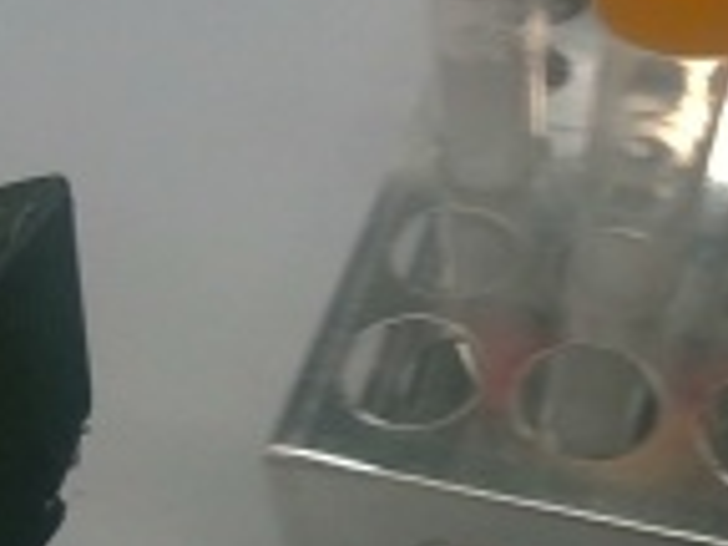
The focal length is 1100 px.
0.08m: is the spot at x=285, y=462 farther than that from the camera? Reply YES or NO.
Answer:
YES
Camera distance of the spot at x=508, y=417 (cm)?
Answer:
14.4cm
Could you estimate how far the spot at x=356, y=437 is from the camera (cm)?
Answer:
14.2cm
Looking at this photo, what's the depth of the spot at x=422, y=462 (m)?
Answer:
0.139m
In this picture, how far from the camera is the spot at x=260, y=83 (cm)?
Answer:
31.9cm
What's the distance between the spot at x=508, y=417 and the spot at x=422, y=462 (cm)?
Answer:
1.3cm
